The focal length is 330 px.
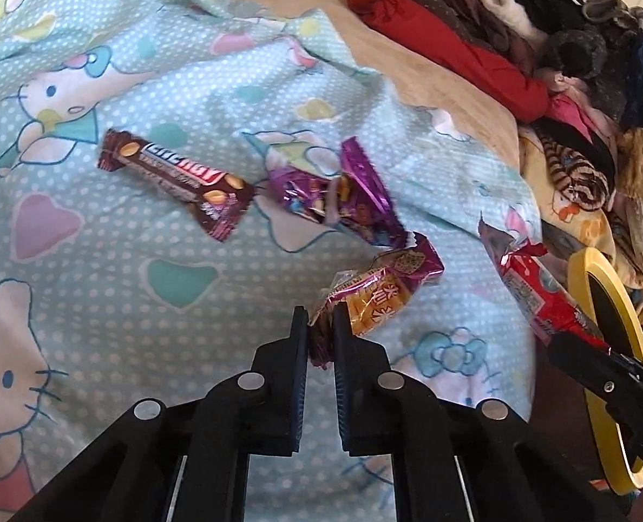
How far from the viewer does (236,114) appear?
0.197m

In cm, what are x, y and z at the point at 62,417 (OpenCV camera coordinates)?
(-8.5, 5.4, 7.6)

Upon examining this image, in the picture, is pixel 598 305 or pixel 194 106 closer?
pixel 194 106

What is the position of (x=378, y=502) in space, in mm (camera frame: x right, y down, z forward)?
(22, 92, 101)

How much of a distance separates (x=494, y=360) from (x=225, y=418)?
0.164 metres

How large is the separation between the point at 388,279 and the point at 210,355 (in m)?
0.078

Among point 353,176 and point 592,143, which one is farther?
point 592,143

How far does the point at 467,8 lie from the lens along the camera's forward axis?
58.7 centimetres

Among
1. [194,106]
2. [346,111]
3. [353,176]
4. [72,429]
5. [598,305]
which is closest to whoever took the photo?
[72,429]

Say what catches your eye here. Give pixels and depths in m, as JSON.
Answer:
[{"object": "purple wrapper", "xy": [333, 192], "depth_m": 0.157}, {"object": "brown chocolate bar wrapper", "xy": [176, 179], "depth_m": 0.136}, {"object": "Hello Kitty sheet", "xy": [73, 273], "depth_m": 0.104}]

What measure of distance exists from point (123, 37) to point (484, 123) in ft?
1.638

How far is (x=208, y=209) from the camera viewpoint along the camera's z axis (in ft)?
0.464

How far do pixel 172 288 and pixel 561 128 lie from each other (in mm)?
924

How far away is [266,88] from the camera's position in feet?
0.723

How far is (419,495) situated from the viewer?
0.153ft

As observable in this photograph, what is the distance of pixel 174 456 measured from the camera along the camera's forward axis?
6.7cm

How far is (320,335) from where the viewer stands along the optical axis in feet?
0.403

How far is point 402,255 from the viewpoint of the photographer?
5.68 inches
